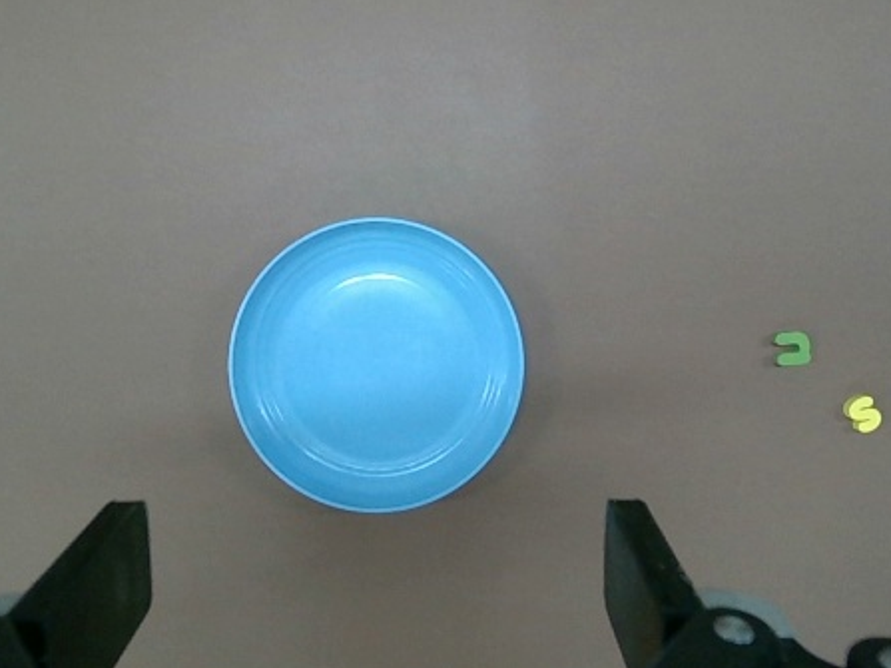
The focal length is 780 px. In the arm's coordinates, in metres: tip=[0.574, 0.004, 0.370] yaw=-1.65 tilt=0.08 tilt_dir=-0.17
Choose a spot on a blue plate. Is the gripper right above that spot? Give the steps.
Blue plate: pixel (375, 355)
Spot straight below the gripper: (411, 309)
Offset right in the picture ≈ -0.026 m
Offset up in the picture ≈ -0.032 m
Picture right, in the arm's axes = (cos(yaw), sin(yaw)) = (cos(-1.65), sin(-1.65)) = (-0.079, -0.997)
Picture up, in the arm's axes = (-sin(yaw), cos(yaw)) = (0.997, -0.079)
Move = offset right × picture right + offset up × picture up = -0.026 × (-0.079, -0.997) + (-0.032) × (0.997, -0.079) = (-0.030, 0.028) m
Target = tip + move = (0.574, 0.004) + (-0.030, 0.028) = (0.544, 0.032) m
Length of the move = √((-0.030)² + 0.028²) = 0.041 m
Lined up (within 0.02 m)? 0.041 ≥ 0.02, so no
